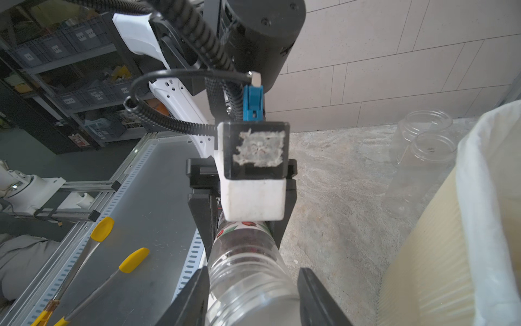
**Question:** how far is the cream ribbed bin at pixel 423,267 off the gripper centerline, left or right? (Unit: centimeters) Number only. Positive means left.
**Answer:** -17.0

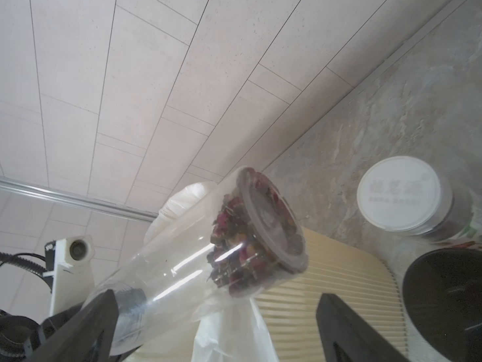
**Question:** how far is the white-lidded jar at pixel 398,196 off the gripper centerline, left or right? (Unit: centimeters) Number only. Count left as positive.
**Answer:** -15.8

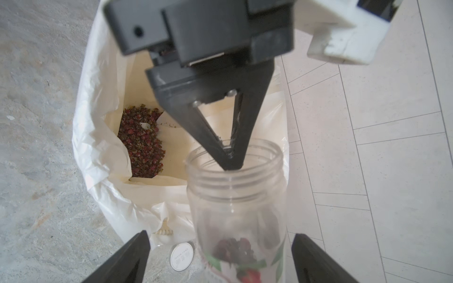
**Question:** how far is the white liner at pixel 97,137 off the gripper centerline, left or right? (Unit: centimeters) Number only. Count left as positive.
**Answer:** 8.5

